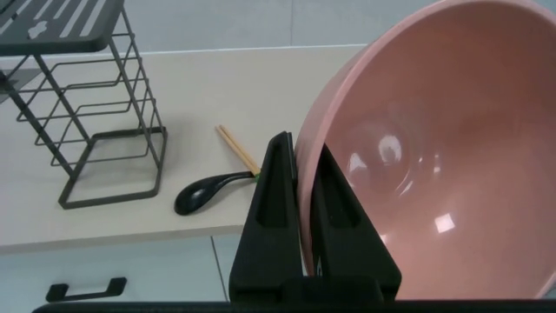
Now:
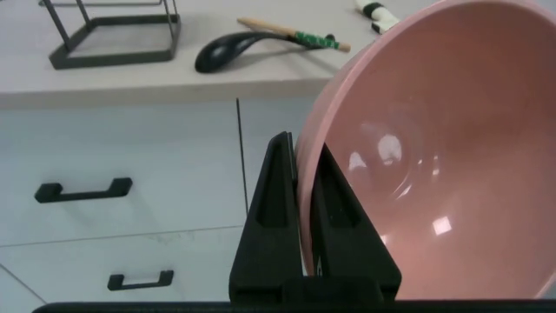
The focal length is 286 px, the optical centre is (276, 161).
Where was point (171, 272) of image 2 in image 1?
out of view
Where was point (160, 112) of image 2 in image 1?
[148, 242]
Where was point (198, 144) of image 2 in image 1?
[181, 258]
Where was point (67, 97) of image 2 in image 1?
[74, 242]
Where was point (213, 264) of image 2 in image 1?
out of view
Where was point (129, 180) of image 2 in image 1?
[126, 281]
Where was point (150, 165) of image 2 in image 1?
[143, 271]
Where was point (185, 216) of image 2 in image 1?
[174, 299]
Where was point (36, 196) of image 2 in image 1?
[49, 300]
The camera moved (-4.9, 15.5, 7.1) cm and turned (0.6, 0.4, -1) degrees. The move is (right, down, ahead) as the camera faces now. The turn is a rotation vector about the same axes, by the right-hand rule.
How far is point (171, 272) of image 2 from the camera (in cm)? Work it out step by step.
Same point in image 1: out of view, so can't triangulate
Estimated depth ≈ 48.8 cm
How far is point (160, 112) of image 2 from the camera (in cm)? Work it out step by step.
Same point in image 1: (148, 242)
Lens distortion: small
Without the rotation = (148, 242) rotated by (-0.6, -0.4, 1) degrees = (144, 243)
Shift in y = 243 - 112 = 131 px
Pixels from centre = 243 - 161 = 82 px
Depth = (focal length × move down - pixels from centre × move ahead) / shift = (286 × 15.5 - 82 × 7.1) / 131 = (4433 - 582.2) / 131 = 3850.8 / 131 = 29.4 cm
